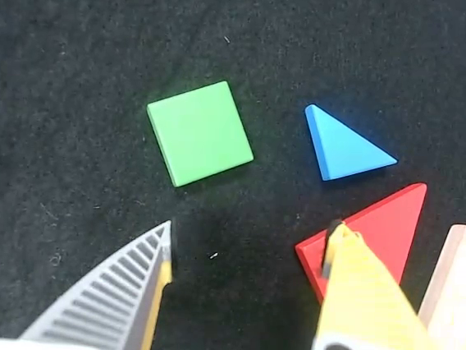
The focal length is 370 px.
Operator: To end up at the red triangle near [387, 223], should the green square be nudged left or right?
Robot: right
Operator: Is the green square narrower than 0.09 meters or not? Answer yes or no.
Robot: yes
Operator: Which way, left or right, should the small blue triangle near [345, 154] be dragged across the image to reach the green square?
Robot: left
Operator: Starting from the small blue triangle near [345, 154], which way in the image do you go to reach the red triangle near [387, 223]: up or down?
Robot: down
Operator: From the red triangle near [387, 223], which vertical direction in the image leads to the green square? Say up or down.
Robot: up
